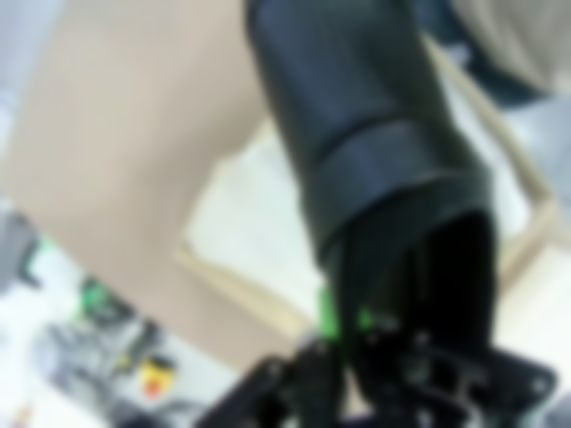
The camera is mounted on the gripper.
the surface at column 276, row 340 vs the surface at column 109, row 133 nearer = the surface at column 109, row 133
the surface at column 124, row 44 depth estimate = 39.1 cm
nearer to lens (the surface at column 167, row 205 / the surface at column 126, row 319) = the surface at column 167, row 205
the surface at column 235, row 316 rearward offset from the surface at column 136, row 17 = 15.4 cm
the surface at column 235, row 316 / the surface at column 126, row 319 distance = 31.1 cm
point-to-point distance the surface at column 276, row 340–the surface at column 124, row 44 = 54.5 cm
